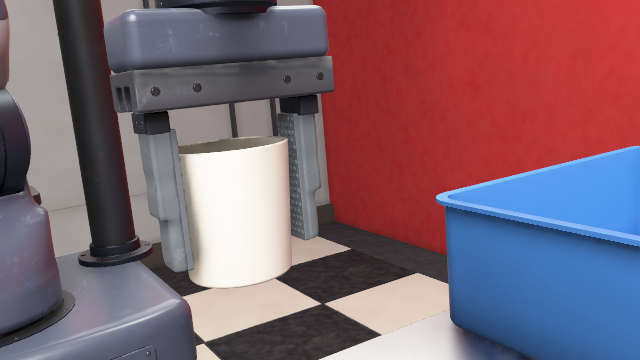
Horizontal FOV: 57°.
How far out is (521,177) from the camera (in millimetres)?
626

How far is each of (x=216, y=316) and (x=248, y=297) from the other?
243 mm

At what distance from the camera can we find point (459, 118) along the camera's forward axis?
307.7 centimetres

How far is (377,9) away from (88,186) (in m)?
3.04

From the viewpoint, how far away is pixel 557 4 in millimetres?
2483

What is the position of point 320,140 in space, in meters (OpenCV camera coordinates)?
(0.004, -0.285, 4.230)

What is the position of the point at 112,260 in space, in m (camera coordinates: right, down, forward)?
(-0.246, 0.095, 0.695)

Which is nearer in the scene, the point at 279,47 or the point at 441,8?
the point at 279,47

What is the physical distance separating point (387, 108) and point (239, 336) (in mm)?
1703

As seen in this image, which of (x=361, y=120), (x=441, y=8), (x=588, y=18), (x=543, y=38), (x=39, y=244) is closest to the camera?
(x=39, y=244)

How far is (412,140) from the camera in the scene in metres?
3.42

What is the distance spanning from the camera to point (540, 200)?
0.65 m

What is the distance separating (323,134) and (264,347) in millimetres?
2111

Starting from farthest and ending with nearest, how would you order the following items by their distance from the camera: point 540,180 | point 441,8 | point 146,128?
point 441,8, point 540,180, point 146,128

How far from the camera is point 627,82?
2285mm

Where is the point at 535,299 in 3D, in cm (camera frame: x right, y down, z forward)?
(17.8, 9.9, 48.4)

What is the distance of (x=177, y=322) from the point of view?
0.56m

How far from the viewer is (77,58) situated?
0.67 m

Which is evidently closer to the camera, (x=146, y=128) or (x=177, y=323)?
(x=146, y=128)

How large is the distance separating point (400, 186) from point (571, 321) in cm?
315.0

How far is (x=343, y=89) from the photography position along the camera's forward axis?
393.4 centimetres

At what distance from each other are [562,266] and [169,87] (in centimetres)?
33.4
